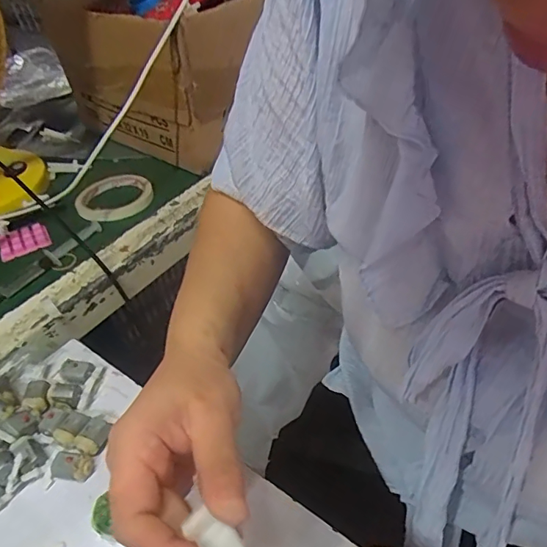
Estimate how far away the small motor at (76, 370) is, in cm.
42.0
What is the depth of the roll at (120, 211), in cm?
62.7
